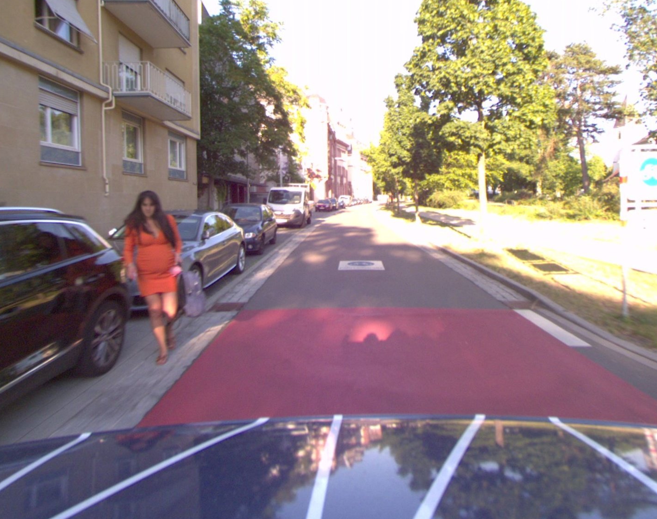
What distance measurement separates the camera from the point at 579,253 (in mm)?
10715

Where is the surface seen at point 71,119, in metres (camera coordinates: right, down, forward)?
(-7.02, -3.84, 11.26)

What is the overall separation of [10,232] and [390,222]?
23.7 meters

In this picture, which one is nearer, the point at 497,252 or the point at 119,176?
the point at 497,252

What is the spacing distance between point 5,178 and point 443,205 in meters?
40.7

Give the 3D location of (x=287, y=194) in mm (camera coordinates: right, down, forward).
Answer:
(-2346, -3802, 23912)

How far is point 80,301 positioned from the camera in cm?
388

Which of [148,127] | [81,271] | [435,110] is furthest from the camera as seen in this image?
[148,127]

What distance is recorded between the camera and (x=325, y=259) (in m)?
11.5

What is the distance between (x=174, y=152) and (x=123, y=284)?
16.7 metres

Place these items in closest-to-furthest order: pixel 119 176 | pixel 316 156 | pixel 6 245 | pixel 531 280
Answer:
pixel 6 245, pixel 531 280, pixel 119 176, pixel 316 156

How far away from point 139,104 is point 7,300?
11745 mm

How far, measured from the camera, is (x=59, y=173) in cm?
1063

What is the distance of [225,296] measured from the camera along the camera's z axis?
7.62 meters

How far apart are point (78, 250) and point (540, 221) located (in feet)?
68.3

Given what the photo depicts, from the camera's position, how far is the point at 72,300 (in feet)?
13.1

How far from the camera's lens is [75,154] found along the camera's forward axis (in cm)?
1145

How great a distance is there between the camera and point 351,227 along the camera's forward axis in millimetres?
21548

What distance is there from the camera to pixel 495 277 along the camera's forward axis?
27.5 feet

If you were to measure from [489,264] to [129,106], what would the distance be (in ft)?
39.0

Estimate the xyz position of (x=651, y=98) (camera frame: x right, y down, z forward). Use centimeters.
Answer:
(2877, -1427, 3512)

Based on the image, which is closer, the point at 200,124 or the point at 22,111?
the point at 22,111

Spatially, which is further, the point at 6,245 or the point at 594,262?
the point at 594,262
